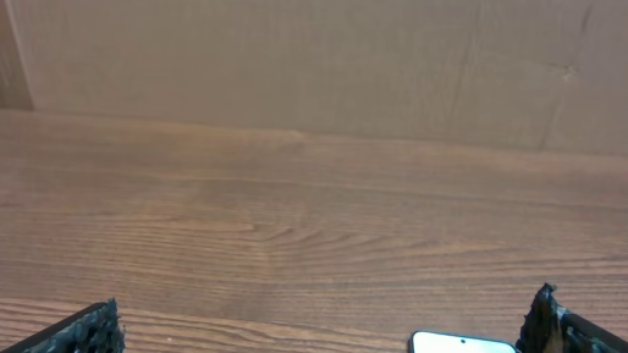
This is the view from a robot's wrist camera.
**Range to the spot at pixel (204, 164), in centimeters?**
51.4 centimeters

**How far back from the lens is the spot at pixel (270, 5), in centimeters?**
54.5 centimeters

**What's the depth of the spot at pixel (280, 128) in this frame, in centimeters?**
62.4 centimeters

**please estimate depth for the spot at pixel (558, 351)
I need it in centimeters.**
7.7 centimeters

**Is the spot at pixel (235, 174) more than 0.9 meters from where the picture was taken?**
no

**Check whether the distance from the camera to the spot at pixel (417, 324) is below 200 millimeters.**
no

